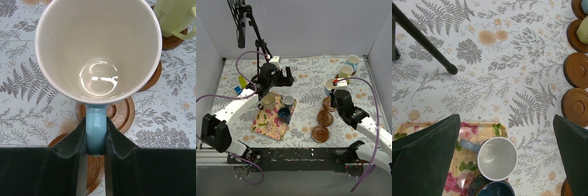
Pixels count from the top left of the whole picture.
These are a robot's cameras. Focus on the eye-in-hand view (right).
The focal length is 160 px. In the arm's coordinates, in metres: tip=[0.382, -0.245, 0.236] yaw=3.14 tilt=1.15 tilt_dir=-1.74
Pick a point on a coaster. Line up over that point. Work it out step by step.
Coaster: at (576, 36)
Where the gripper would land: (472, 130)
Offset right in the image: about 0.287 m
Offset up in the image: about 0.283 m
Image right, in the arm's axes = (cos(yaw), sin(yaw)) = (cos(3.14), sin(3.14)) = (-1.000, 0.002)
Image up, in the arm's axes = (-sin(yaw), cos(yaw)) = (-0.002, -1.000)
Move = offset right * image right + offset up * image up = 0.287 * (-1.000, 0.002) + 0.283 * (-0.002, -1.000) = (-0.288, -0.282) m
Goal = tip + move = (0.382, -0.245) + (-0.288, -0.282) = (0.094, -0.527) m
Length of the move = sqrt((-0.288)^2 + (-0.282)^2) = 0.403 m
Lined up before moving (within 0.02 m)? 0.403 >= 0.02, so no
